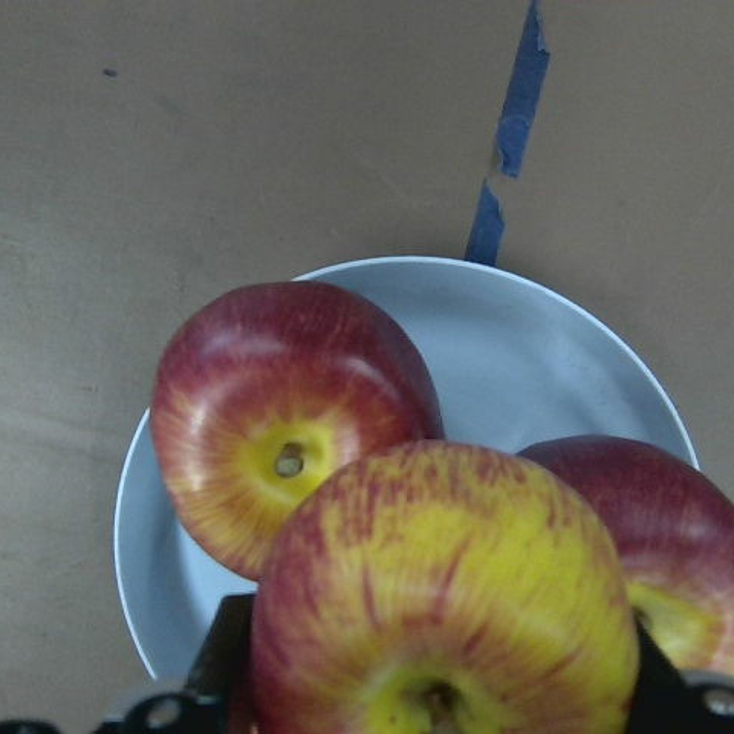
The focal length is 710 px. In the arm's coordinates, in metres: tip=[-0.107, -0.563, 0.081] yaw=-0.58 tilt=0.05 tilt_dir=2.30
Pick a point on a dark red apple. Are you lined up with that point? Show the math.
Dark red apple: pixel (690, 551)
Where the gripper would land: (414, 522)
Gap right in the image ≈ 0.064 m
Gap up in the image ≈ 0.013 m (measured parallel to the ground, though from here the point appears below the landing spot)
Image right, in the arm's axes = (cos(yaw), sin(yaw)) = (cos(-0.58), sin(-0.58)) = (0.836, -0.548)
Image up, in the arm's axes = (-sin(yaw), cos(yaw)) = (0.548, 0.836)
Move = gap right * image right + gap up * image up = 0.064 * (0.836, -0.548) + 0.013 * (0.548, 0.836) = (0.061, -0.024) m
New position = tip + move = (-0.107, -0.563) + (0.061, -0.024) = (-0.046, -0.587) m
Length of the move = sqrt(0.061^2 + (-0.024)^2) = 0.066 m
Lined up (within 0.02 m)? 0.066 >= 0.02, so no
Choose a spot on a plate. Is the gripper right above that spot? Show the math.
Plate: pixel (526, 370)
Where the gripper would land: (414, 522)
Gap right in the image ≈ 0.035 m
Gap up in the image ≈ 0.052 m
Image right, in the arm's axes = (cos(yaw), sin(yaw)) = (cos(-0.58), sin(-0.58)) = (0.836, -0.548)
Image up, in the arm's axes = (-sin(yaw), cos(yaw)) = (0.548, 0.836)
Move = gap right * image right + gap up * image up = 0.035 * (0.836, -0.548) + 0.052 * (0.548, 0.836) = (0.058, 0.024) m
New position = tip + move = (-0.107, -0.563) + (0.058, 0.024) = (-0.049, -0.539) m
Length of the move = sqrt(0.058^2 + 0.024^2) = 0.063 m
Lined up (within 0.02 m)? 0.063 >= 0.02, so no
